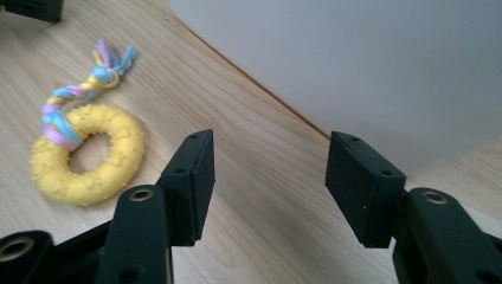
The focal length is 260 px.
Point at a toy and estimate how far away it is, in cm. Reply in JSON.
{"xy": [77, 189], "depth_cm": 15.0}
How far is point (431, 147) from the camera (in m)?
0.124
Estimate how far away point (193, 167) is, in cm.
7.8
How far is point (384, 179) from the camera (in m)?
0.072
